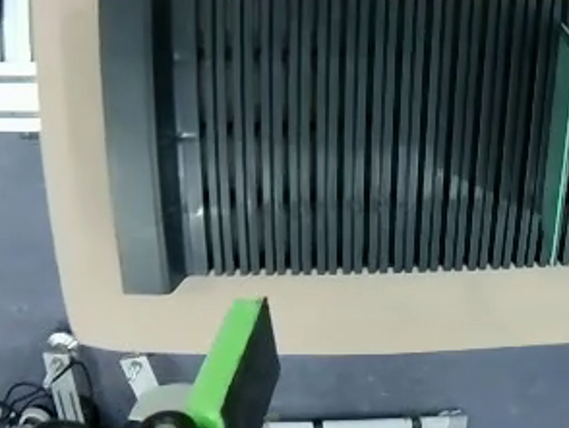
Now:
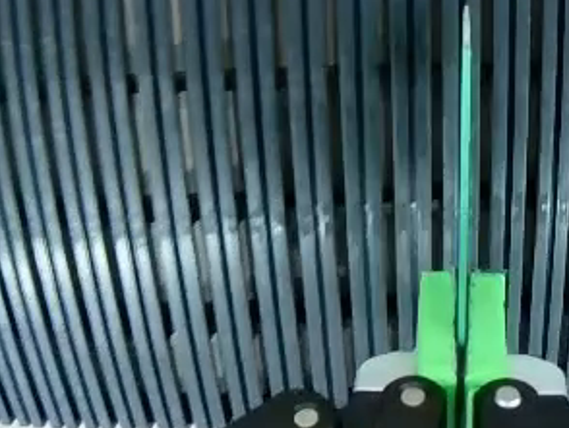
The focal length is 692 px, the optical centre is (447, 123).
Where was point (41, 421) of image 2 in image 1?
[259, 270]
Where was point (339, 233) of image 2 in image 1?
[474, 147]
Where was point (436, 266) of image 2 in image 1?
[524, 169]
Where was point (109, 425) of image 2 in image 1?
[309, 270]
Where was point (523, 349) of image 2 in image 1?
[566, 223]
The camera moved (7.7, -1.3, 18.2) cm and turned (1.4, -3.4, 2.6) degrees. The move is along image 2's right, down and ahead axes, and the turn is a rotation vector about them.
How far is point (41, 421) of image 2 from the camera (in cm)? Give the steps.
Match in image 1: (259, 270)
Lens distortion: too large to triangulate
Depth ≈ 22.6 cm
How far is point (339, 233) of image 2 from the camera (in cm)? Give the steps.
Match in image 1: (474, 147)
Lens distortion: small
Without the rotation = (474, 147) rotated by (-1.4, 3.4, -2.6) degrees = (517, 162)
Shift in x = 517 - 339 = 178 px
Pixels from centre = 517 - 447 = 70 px
Depth = (focal length × move right - pixels from centre × move ahead) / shift = (692 × 7.7 - 70 × 18.2) / 178 = (5328.4 - 1274) / 178 = 4054.4 / 178 = 22.8 cm
